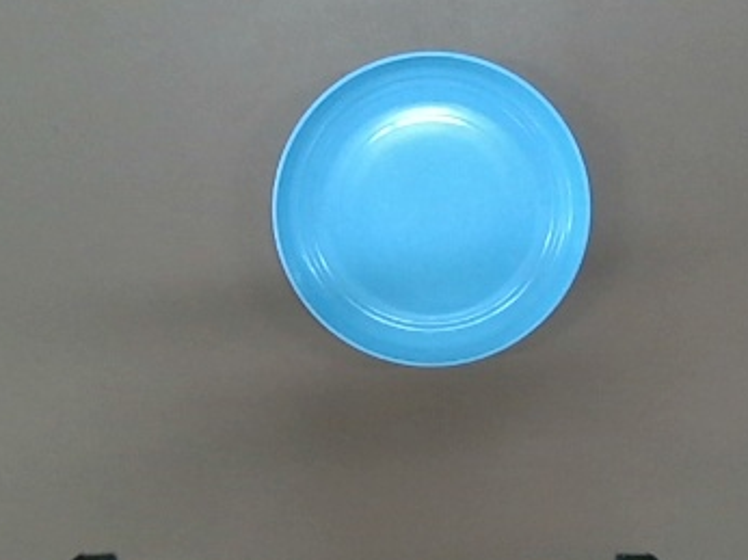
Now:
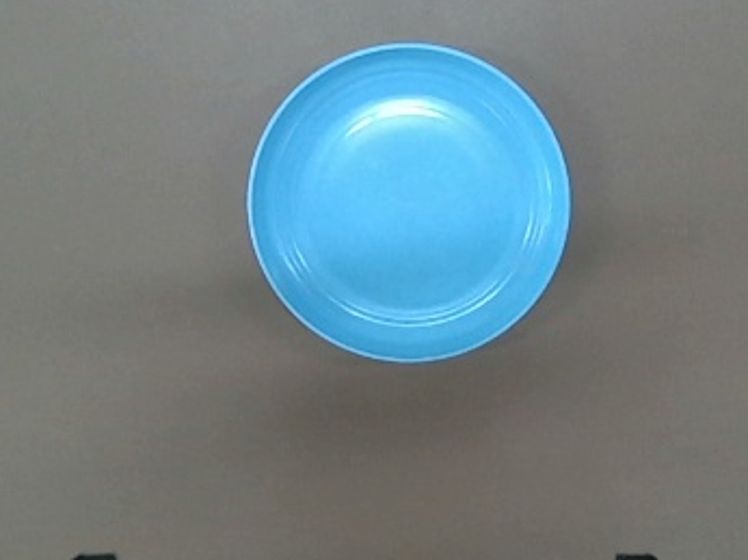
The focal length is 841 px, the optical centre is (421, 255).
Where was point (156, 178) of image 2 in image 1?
[182, 178]
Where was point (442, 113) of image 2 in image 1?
[466, 121]
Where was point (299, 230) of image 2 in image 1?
[322, 233]
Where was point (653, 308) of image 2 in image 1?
[670, 318]
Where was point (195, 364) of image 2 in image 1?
[215, 364]
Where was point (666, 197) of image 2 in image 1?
[685, 210]
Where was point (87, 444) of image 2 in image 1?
[105, 441]
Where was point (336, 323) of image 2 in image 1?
[356, 326]
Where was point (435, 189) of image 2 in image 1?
[457, 196]
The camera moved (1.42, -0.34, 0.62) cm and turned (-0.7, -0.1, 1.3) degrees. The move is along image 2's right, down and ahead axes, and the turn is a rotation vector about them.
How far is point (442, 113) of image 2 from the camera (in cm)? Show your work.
Match in image 1: (466, 121)
Lens distortion: small
With the camera's turn undone = (466, 121) rotated by (0.7, 0.1, -1.3) degrees = (464, 109)
Shift in x = 464 − 442 = 22 px
Pixels from centre = 464 − 421 = 43 px
Depth = (focal length × move right − pixels from centre × move ahead) ÷ shift = (841 × 1.42 − 43 × 0.62) ÷ 22 = (1194.22 − 26.66) ÷ 22 = 1167.56 ÷ 22 = 53.1 cm
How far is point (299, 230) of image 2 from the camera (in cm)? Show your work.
Match in image 1: (322, 233)
Lens distortion: small
With the camera's turn undone = (322, 233) rotated by (0.7, 0.1, -1.3) degrees = (323, 225)
Shift in x = 323 − 299 = 24 px
Pixels from centre = 323 − 421 = -98 px
Depth = (focal length × move right − pixels from centre × move ahead) ÷ shift = (841 × 1.42 − (-98) × 0.62) ÷ 24 = (1194.22 − (-60.76)) ÷ 24 = 1254.98 ÷ 24 = 52.3 cm
